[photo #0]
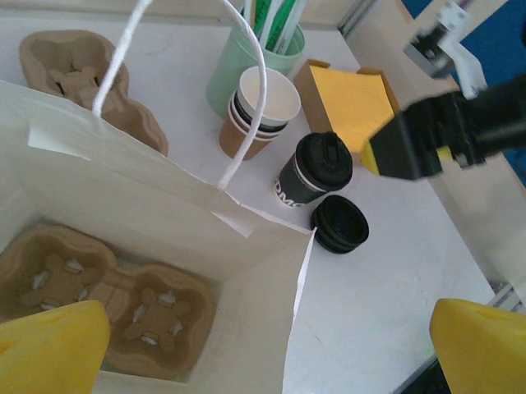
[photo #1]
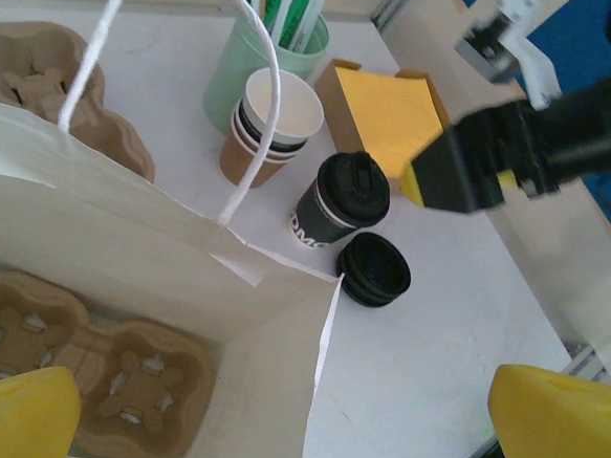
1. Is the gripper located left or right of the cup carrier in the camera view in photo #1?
right
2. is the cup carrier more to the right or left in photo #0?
left
